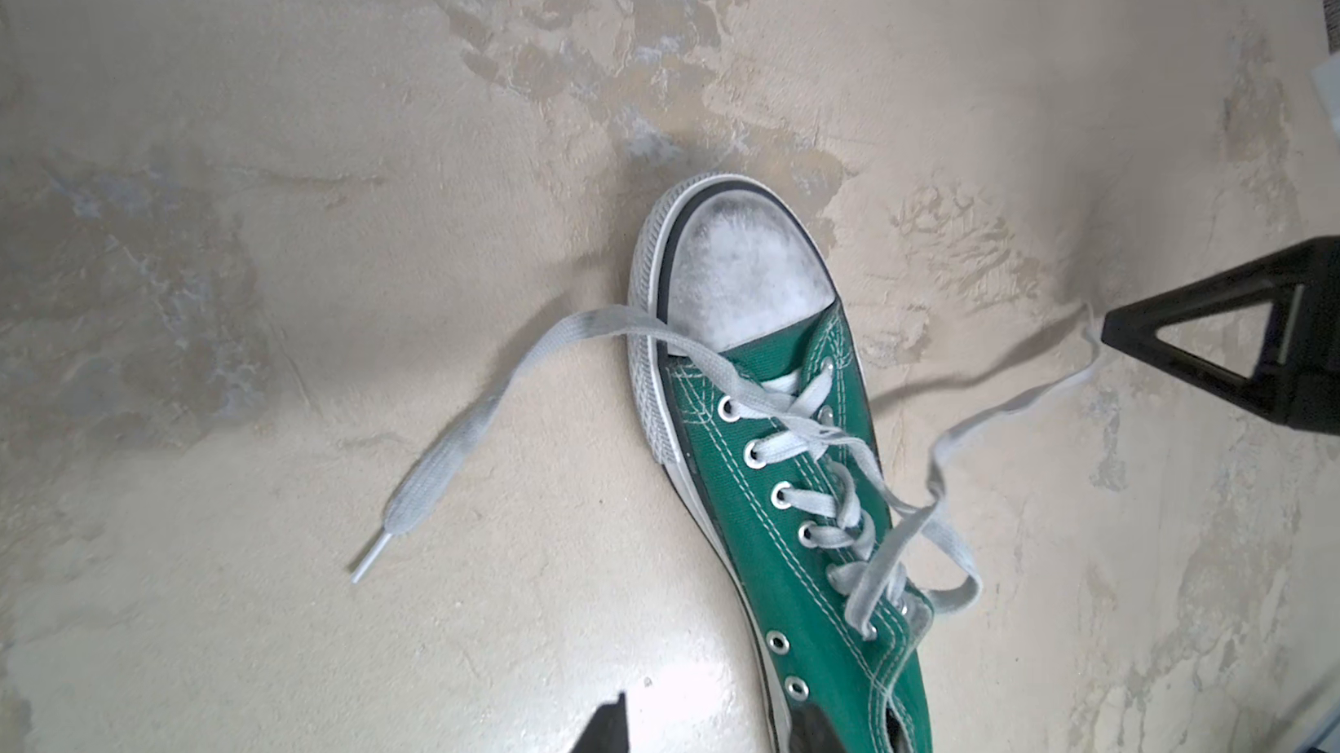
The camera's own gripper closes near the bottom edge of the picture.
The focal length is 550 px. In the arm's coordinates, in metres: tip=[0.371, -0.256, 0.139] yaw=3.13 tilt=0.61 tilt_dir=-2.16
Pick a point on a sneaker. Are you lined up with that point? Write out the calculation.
Sneaker: at (749, 385)
Where the gripper would land if lowered straight down: (589, 580)
Gap right in the picture ≈ 0.043 m
Gap up in the picture ≈ 0.066 m
Picture right, in the arm's axes = (cos(yaw), sin(yaw)) = (cos(3.13), sin(3.13)) = (-1.000, 0.012)
Picture up, in the arm's axes = (-sin(yaw), cos(yaw)) = (-0.012, -1.000)
Move = gap right × picture right + gap up × picture up = 0.043 × (-1.000, 0.012) + 0.066 × (-0.012, -1.000) = (-0.044, -0.065) m
Target = tip + move = (0.371, -0.256) + (-0.044, -0.065) = (0.327, -0.321) m
Length of the move = √((-0.044)² + (-0.065)²) = 0.078 m
Lined up (within 0.02 m)? 0.078 ≥ 0.02, so no
